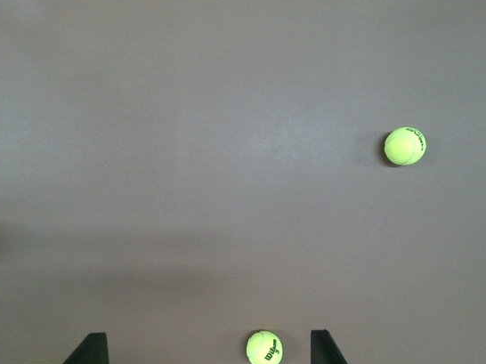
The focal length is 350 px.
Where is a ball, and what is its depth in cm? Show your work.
Position in the image: (405, 142)
Edges: (405, 127), (405, 165)
Size in the image = 165 - 127 = 38 px
Actual size ≈ 6.4 cm
Depth = focal length · actual size / size in the image = 350 · 6.4 / 38 = 58.9 cm
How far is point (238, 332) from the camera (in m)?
0.678
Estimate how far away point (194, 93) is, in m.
0.631
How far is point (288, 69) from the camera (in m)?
0.625
